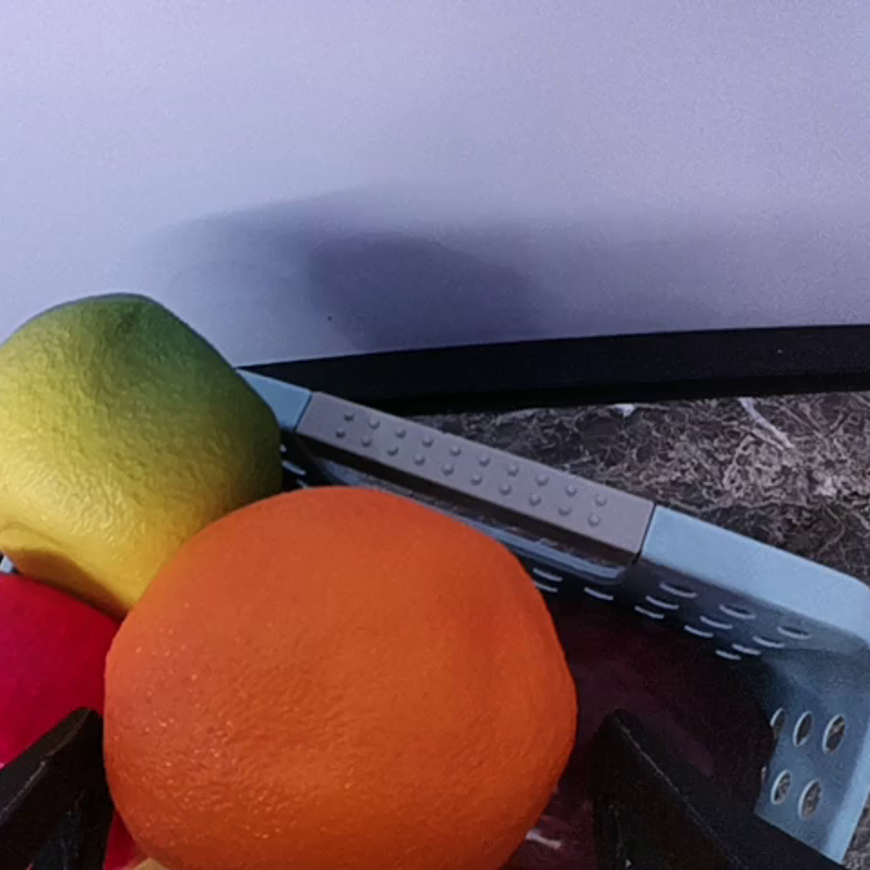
What's the left-right and up-down distance between where the gripper is pointing and the basket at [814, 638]? No need to be exact. Don't use digits.
right ten centimetres / up one centimetre
Estimate how far from the lens the basket is. No need to be exact. Don't use digits.
ten centimetres
